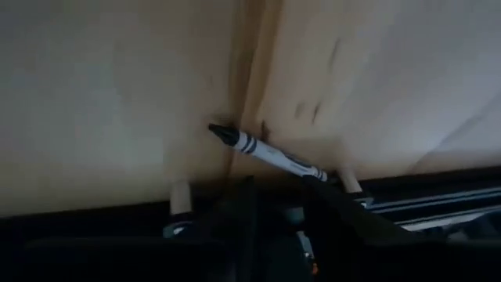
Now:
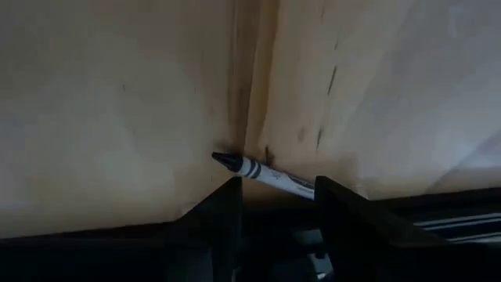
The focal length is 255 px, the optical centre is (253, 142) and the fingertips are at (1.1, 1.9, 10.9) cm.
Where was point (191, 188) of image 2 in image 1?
[183, 163]
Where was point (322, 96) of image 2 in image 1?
[322, 71]
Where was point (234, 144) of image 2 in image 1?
[231, 116]
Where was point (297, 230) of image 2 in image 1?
[287, 208]
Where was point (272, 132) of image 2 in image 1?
[270, 107]
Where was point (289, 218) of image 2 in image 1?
[278, 196]
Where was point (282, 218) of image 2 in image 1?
[271, 197]
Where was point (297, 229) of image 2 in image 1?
[287, 206]
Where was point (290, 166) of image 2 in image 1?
[285, 142]
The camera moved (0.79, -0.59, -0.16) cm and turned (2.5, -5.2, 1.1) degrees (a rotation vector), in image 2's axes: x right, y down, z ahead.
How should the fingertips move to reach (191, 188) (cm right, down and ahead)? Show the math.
Same point in image 1: (183, 163)
Lens distortion: small
Corrected for the turn = (183, 163) rotated by (-2.5, 5.2, -1.1) degrees = (208, 175)
Shift in x = 208 - 191 = 17 px
Pixels from centre = 208 - 253 = -45 px
Depth = (focal length * move right - pixels from centre * move ahead) / shift = (255 * 0.79 - (-45) * (-0.16)) / 17 = (201.45 - 7.2) / 17 = 194.25 / 17 = 11.4 cm
Right of the camera = (x - centre x) * depth / focal length = (191 - 253) * 11.4 / 255 = -2.8 cm
Down from the camera = (y - centre y) * depth / focal length = (188 - 142) * 11.4 / 255 = 2.1 cm
From the fingertips = (right, down, depth) - fingertips = (-2.8, 2.1, 11.4) - (1.1, 1.9, 10.9) = (-3.9, 0.2, 0.5) cm
Between the fingers? maybe
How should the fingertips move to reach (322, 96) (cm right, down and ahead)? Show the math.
Same point in image 1: (322, 71)
Lens distortion: small
Corrected for the turn = (322, 71) rotated by (-2.5, 5.2, -1.1) degrees = (345, 79)
Shift in x = 345 - 322 = 23 px
Pixels from centre = 345 - 253 = 92 px
Depth = (focal length * move right - pixels from centre * move ahead) / shift = (255 * 0.79 - 92 * (-0.16)) / 23 = (201.45 - (-14.72)) / 23 = 216.17 / 23 = 9.4 cm
Right of the camera = (x - centre x) * depth / focal length = (322 - 253) * 9.4 / 255 = 2.5 cm
Down from the camera = (y - centre y) * depth / focal length = (96 - 142) * 9.4 / 255 = -1.7 cm
From the fingertips = (right, down, depth) - fingertips = (2.5, -1.7, 9.4) - (1.1, 1.9, 10.9) = (1.4, -3.6, -1.5) cm
Between the fingers? no
